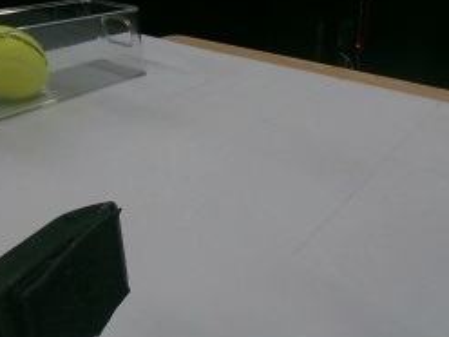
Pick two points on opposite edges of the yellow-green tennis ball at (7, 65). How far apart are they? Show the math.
Actual size ≈ 6.0 cm
Endpoints: (7, 26), (7, 96)
Size in pixels = 96 − 26 = 70 px
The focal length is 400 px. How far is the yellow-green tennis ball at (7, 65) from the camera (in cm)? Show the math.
Depth = focal length × actual size ÷ size in pixels = 400 × 6.0 ÷ 70 = 34.3 cm
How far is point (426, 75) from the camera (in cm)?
161.6
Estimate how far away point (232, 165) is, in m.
0.30
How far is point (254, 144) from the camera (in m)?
0.33
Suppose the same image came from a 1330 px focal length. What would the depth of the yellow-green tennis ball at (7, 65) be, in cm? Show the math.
Depth = focal length × actual size ÷ size in pixels = 1330 × 6.0 ÷ 70 = 114.0 cm
